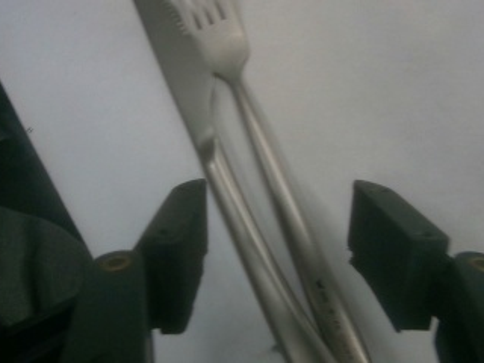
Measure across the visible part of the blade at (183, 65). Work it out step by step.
Physical size ≈ 2.0 cm
Endpoints: (163, 75), (202, 58)
Size in pixels = √((202 − 163)² + (75 − 58)²) = 43 px
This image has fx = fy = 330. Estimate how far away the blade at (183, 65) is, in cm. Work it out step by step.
Depth = focal length × physical size ÷ size in pixels = 330 × 2.0 ÷ 43 = 15.3 cm
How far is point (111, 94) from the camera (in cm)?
15.4
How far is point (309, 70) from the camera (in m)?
0.14
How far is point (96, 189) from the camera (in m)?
0.15
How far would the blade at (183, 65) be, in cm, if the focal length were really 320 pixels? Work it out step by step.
Depth = focal length × physical size ÷ size in pixels = 320 × 2.0 ÷ 43 = 14.9 cm
